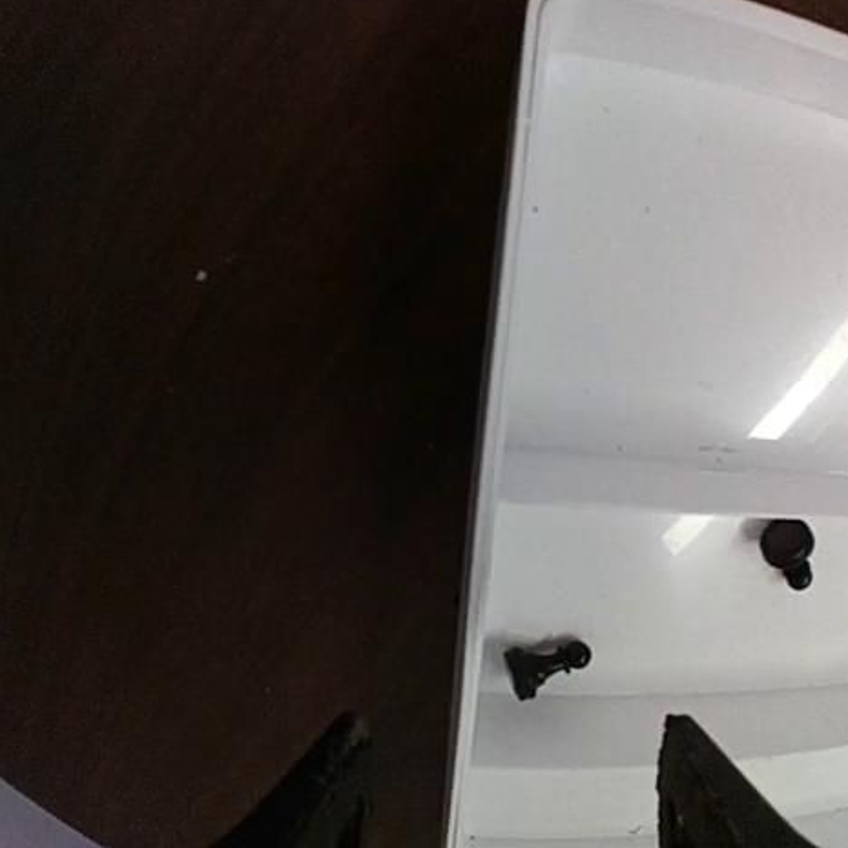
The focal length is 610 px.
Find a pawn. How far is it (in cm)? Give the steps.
Location: (527, 666)
Endpoints: (511, 676), (590, 653)
Size in pixels = sqrt((590 - 511)^2 + (676 - 653)^2) = 82 px
True size ≈ 2.3 cm
Distance = focal length * true size / size in pixels = 610 * 2.3 / 82 = 17.1 cm
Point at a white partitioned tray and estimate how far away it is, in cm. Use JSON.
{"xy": [788, 287], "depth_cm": 14.3}
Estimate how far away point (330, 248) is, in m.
0.137
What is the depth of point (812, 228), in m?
0.139
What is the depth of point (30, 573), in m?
0.158
